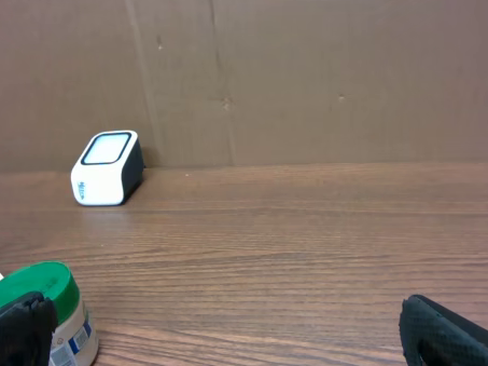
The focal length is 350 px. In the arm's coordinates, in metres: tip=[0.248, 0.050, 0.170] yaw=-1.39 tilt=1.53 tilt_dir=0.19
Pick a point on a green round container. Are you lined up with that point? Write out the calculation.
Green round container: pixel (46, 276)
Where the gripper would land if lowered vertically: below the picture
Gap right in the picture ≈ -0.163 m
Gap up in the picture ≈ 0.144 m
Picture right, in the arm's axes = (cos(yaw), sin(yaw)) = (cos(-1.39), sin(-1.39)) = (0.180, -0.984)
Picture up, in the arm's axes = (-sin(yaw), cos(yaw)) = (0.984, 0.180)
Move = gap right * picture right + gap up * picture up = -0.163 * (0.180, -0.984) + 0.144 * (0.984, 0.180) = (0.112, 0.186) m
Target = tip + move = (0.248, 0.050) + (0.112, 0.186) = (0.360, 0.236) m
Length of the move = sqrt(0.112^2 + 0.186^2) = 0.217 m
Lined up (within 0.02 m)? 0.217 >= 0.02, so no
